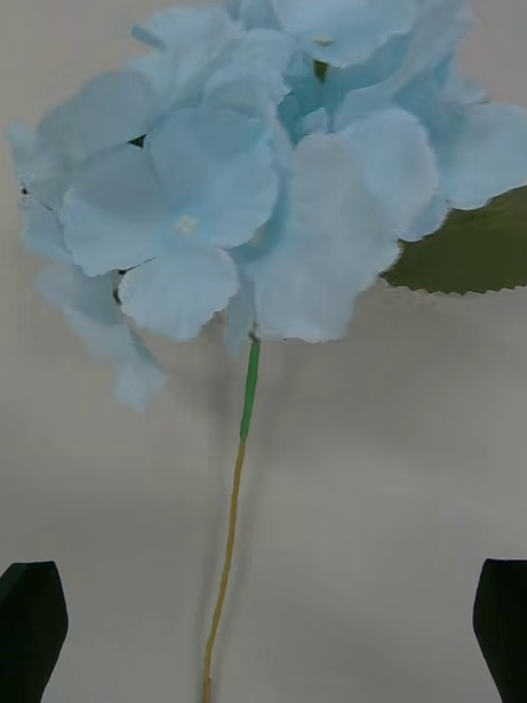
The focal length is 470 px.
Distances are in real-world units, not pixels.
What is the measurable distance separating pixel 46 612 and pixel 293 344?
13.5 centimetres

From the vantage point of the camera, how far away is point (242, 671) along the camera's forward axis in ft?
0.71

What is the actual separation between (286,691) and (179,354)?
16.2 centimetres

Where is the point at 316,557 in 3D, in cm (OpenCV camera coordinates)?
(2.3, 9.1, 20.7)

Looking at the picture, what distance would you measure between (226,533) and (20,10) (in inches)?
10.01

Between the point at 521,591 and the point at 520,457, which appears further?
the point at 520,457

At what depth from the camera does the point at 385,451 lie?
7.87 inches

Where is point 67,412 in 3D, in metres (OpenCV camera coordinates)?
(-0.092, 0.028, 0.217)

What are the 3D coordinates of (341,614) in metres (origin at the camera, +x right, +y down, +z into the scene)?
(0.034, 0.117, 0.208)

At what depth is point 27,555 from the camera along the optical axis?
0.23m

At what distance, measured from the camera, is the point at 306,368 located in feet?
0.66

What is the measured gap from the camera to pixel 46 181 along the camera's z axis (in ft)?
0.34

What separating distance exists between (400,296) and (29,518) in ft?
0.66

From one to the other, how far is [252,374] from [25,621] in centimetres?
13.1

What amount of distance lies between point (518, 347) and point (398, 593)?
11.7 centimetres

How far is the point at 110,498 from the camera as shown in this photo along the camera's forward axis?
0.22 metres

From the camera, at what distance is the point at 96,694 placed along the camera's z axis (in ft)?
0.74

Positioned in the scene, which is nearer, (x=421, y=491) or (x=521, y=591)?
(x=521, y=591)

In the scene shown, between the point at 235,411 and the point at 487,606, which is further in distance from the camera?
the point at 235,411

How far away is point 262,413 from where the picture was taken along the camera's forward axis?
0.20m

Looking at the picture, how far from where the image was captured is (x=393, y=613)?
20.5cm
